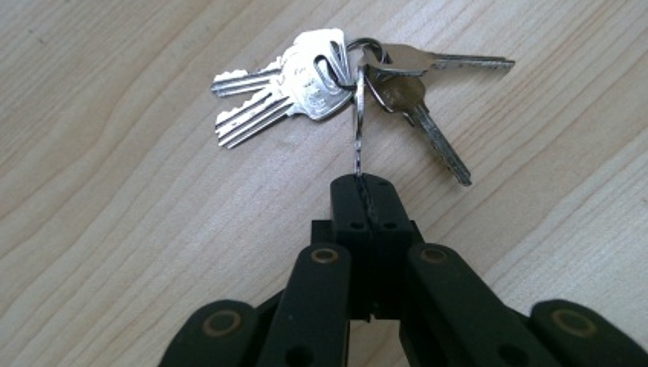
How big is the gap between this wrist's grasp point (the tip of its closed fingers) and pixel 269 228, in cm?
3.3

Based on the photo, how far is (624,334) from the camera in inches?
2.07

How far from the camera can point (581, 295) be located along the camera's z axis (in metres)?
0.114

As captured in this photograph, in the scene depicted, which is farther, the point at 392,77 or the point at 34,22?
the point at 34,22

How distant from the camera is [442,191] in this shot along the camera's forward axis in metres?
0.117

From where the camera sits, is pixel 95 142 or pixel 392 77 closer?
pixel 392 77

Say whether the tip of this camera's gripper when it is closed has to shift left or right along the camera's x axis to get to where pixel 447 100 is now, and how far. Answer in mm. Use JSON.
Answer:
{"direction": "right", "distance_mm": 33}

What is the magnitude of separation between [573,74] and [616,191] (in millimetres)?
43

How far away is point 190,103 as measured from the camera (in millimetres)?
123

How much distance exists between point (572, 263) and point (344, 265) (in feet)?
0.309

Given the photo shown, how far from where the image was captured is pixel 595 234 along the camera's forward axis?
113 mm

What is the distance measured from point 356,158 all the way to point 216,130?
0.053 m

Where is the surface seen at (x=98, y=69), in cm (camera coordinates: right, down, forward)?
(-8.6, -4.3, 12.6)

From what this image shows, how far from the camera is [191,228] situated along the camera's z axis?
123 mm

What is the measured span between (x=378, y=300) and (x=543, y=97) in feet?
0.303

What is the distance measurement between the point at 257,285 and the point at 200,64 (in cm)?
8.4

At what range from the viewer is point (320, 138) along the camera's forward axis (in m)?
0.120

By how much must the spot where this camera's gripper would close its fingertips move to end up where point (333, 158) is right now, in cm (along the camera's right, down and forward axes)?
(-0.7, -1.6, 0.7)

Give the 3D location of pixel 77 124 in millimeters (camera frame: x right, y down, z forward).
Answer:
(-94, -22, 126)

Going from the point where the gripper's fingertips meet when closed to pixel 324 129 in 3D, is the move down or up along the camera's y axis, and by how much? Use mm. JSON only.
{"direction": "up", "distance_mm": 26}

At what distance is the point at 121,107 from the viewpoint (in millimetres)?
125

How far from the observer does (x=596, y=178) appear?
0.370 feet

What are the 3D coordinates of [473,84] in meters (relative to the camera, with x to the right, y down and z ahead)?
(0.053, -0.034, 0.116)

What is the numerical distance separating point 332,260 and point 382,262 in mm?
14

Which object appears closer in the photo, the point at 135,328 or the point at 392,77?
the point at 392,77
